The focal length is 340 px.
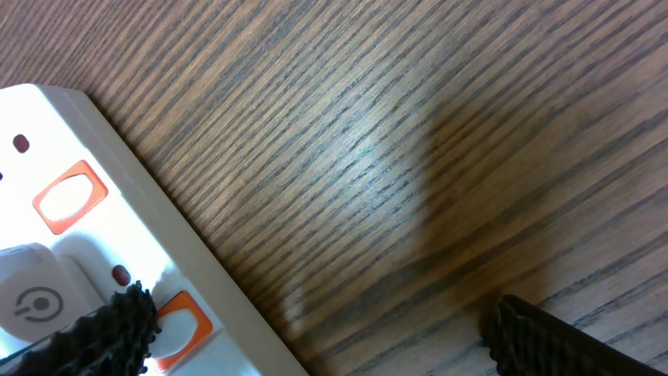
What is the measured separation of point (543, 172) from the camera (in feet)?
0.304

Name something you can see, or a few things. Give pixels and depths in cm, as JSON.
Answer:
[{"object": "orange switch", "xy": [179, 320], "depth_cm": 10.2}, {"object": "strip", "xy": [63, 230], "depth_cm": 10.6}]

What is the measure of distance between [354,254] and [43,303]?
8.3 centimetres

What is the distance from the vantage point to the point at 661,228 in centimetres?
8.7

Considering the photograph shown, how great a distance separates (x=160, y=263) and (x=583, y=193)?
0.405ft

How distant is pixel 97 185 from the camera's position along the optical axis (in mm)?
107

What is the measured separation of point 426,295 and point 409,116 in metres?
0.055

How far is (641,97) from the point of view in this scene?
0.085 metres

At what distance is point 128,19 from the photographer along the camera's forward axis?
124mm

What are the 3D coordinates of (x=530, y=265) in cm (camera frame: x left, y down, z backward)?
(-5.7, 2.3, -9.6)

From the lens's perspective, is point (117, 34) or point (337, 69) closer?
point (337, 69)

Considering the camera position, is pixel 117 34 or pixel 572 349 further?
pixel 117 34

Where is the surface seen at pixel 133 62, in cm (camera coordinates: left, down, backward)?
(7.3, -4.6, -12.5)

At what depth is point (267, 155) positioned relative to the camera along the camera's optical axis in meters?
0.114

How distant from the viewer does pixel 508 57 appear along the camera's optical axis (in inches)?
3.62

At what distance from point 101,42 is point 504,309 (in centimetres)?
16.5

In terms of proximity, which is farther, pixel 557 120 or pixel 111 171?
pixel 111 171

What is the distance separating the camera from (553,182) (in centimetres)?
9.2
